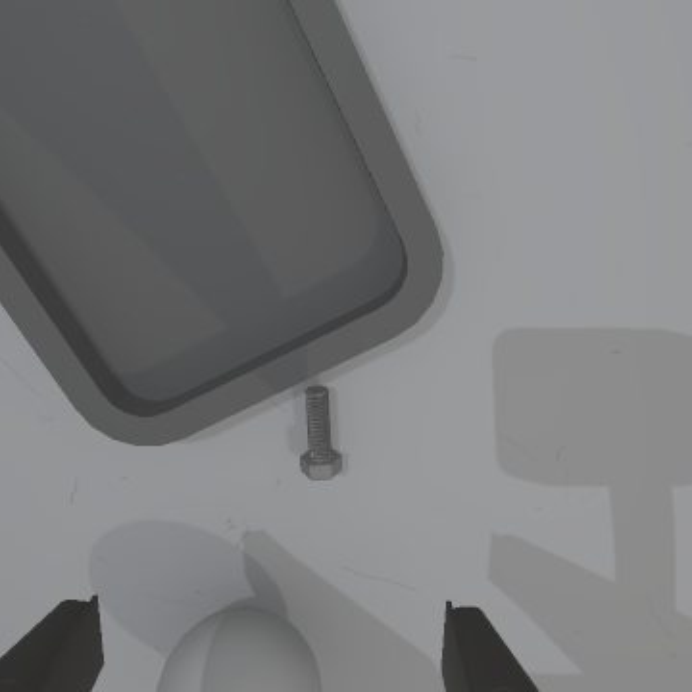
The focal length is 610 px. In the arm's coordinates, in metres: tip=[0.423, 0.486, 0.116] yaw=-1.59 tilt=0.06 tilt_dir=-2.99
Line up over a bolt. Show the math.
Bolt: pixel (320, 439)
Where the gripper would land: (292, 469)
Gap right in the picture ≈ 0.008 m
Gap up in the picture ≈ 0.012 m
Picture right, in the arm's axes = (cos(yaw), sin(yaw)) = (cos(-1.59), sin(-1.59)) = (-0.019, -1.000)
Picture up, in the arm's axes = (-sin(yaw), cos(yaw)) = (1.000, -0.019)
Move = gap right · picture right + gap up · picture up = 0.008 · (-0.019, -1.000) + 0.012 · (1.000, -0.019) = (0.012, -0.008) m
Goal = tip + move = (0.423, 0.486) + (0.012, -0.008) = (0.435, 0.478) m
Length of the move = √(0.012² + (-0.008)²) = 0.014 m
Already lined up (within 0.02 m)? 0.014 < 0.02, so yes
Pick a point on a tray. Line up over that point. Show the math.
Tray: pixel (152, 187)
Where the gripper would land: (292, 469)
Gap right in the picture ≈ -0.030 m
Gap up in the picture ≈ 0.072 m
Picture right, in the arm's axes = (cos(yaw), sin(yaw)) = (cos(-1.59), sin(-1.59)) = (-0.019, -1.000)
Picture up, in the arm's axes = (-sin(yaw), cos(yaw)) = (1.000, -0.019)
Move = gap right · picture right + gap up · picture up = -0.030 · (-0.019, -1.000) + 0.072 · (1.000, -0.019) = (0.073, 0.029) m
Goal = tip + move = (0.423, 0.486) + (0.073, 0.029) = (0.496, 0.515) m
Length of the move = √(0.073² + 0.029²) = 0.079 m
Already lined up (within 0.02 m)? 0.079 ≥ 0.02, so no
